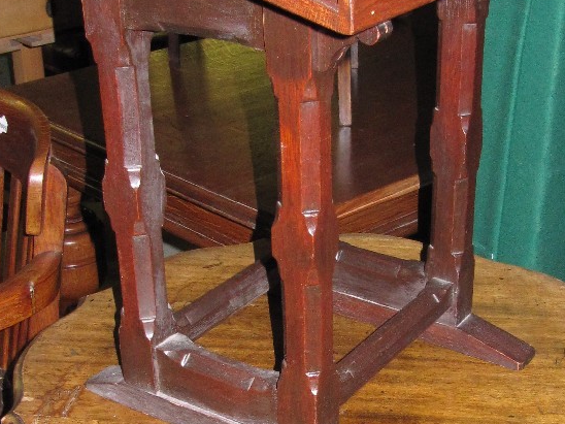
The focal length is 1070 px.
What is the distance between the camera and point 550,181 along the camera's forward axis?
1.97 m

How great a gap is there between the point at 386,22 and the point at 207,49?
6.59 ft

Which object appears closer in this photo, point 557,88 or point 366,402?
point 366,402

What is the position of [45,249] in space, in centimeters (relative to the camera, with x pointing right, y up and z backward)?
(-34, -5, -155)

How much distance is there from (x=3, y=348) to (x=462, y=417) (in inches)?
31.9

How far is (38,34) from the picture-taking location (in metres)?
3.23

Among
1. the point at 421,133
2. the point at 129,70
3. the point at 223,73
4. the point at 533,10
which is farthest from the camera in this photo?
the point at 223,73

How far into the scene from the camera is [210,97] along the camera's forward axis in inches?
99.5

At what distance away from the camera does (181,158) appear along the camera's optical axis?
2.16m

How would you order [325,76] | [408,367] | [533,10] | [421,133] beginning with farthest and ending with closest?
[421,133] > [533,10] > [408,367] > [325,76]

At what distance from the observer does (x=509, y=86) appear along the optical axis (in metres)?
1.91

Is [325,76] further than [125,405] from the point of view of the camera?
No

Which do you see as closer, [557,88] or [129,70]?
[129,70]

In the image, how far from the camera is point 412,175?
6.84 feet

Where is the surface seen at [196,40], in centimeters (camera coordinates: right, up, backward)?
(-25, 50, -311)

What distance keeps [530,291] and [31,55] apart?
2.20 meters

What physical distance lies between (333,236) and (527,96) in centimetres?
93

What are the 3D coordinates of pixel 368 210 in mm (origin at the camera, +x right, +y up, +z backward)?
(162, 2, -2013)

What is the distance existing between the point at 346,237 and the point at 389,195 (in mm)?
306

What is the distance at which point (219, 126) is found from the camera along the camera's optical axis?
2.34m

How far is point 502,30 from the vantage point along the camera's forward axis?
1875 millimetres

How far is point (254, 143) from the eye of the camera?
7.37ft

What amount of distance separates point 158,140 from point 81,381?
0.95 meters
